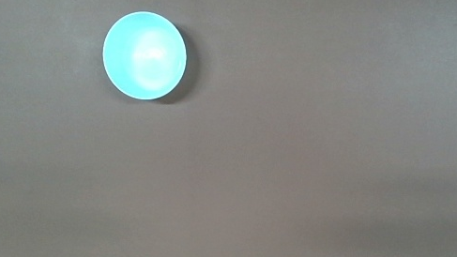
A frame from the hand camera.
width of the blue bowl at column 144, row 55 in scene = 12.4 cm
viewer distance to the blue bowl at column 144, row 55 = 54.8 cm
